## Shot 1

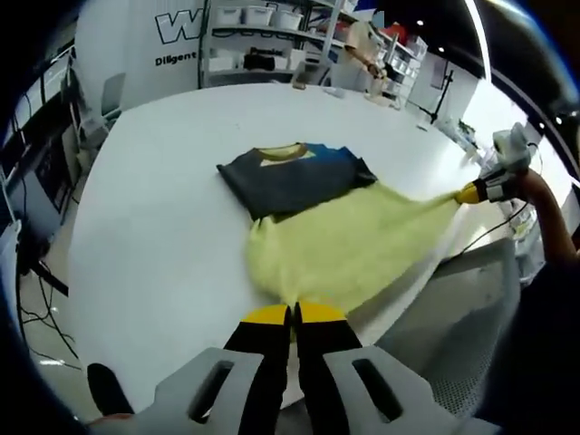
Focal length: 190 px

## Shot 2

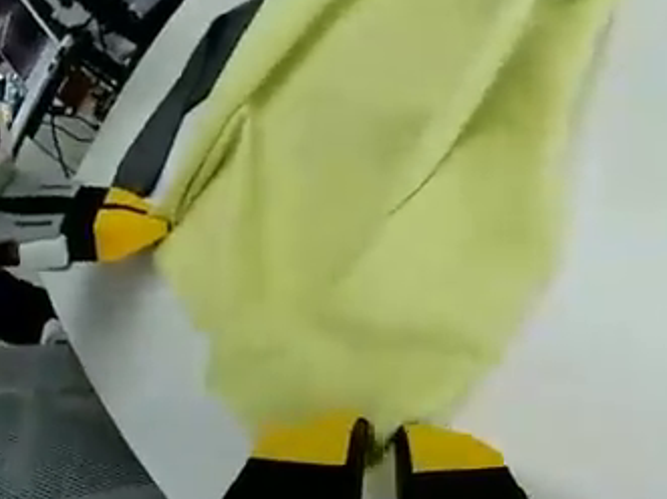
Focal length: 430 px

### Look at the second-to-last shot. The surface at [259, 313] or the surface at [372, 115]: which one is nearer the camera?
The surface at [259, 313] is in front.

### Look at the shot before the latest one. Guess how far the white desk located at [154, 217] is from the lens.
Close to 26.5 cm.

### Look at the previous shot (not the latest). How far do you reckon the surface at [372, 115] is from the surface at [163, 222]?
Approximately 103.8 cm.

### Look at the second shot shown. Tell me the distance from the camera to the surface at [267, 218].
It's about 19.9 cm away.

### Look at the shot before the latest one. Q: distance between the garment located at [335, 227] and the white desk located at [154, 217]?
~31.4 cm

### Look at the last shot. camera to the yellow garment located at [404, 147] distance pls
That's 16.0 cm.

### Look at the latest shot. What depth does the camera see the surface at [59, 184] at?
Somewhere near 25.2 cm.

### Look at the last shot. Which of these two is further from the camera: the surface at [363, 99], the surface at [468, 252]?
The surface at [363, 99] is further away.

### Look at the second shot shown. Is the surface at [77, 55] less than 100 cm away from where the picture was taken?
yes

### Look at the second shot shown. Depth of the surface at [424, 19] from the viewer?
Around 18.0 cm.

